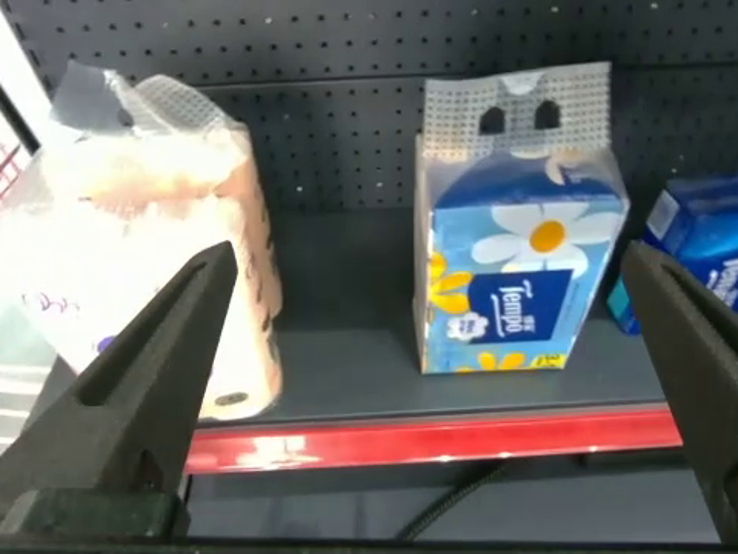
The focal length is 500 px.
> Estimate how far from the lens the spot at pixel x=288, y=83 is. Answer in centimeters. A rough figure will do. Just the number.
52
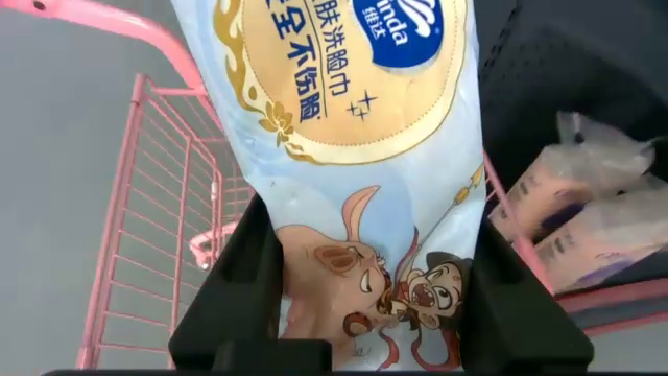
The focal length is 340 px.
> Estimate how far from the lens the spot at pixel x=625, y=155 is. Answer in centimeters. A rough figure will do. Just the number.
48
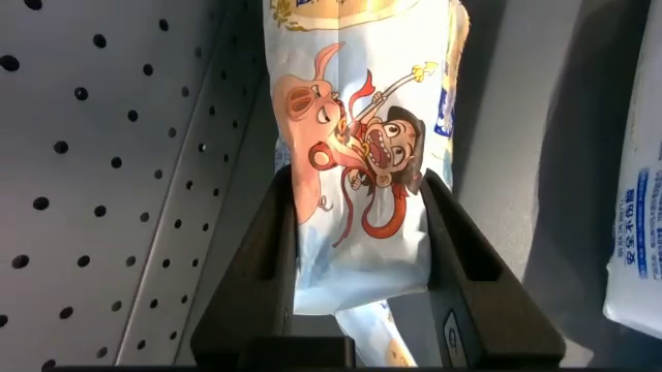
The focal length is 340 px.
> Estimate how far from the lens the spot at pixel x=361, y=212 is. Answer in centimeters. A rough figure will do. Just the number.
9
